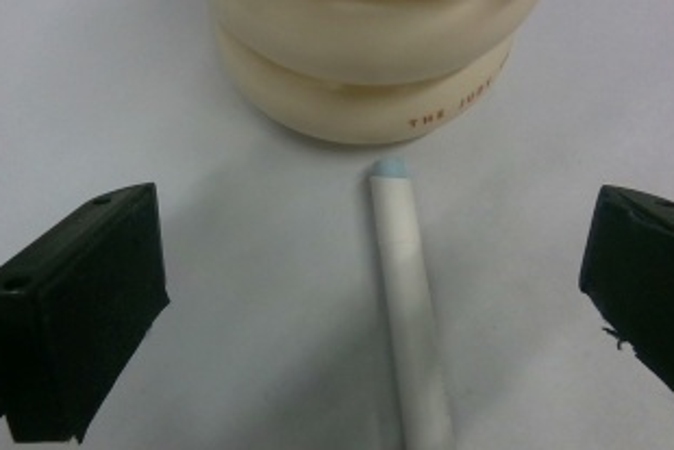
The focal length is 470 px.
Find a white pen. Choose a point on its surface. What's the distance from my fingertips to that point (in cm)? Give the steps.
Where the fingertips would meet: pixel (368, 221), depth ≈ 11.4 cm
White pen: pixel (422, 405), depth ≈ 12.1 cm
Ahead = object depth − fingertip depth = 12.1 − 11.4 = 0.7 cm
Right of the fingertips ≈ 1.5 cm
Down from the fingertips ≈ 4.8 cm
Straight-line distance = √(ahead² + right² + down²) = √(0.7² + 1.5² + 4.8²) = 5.1 cm
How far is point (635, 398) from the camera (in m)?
0.132
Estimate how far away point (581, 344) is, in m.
0.137
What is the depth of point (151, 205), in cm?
9.2
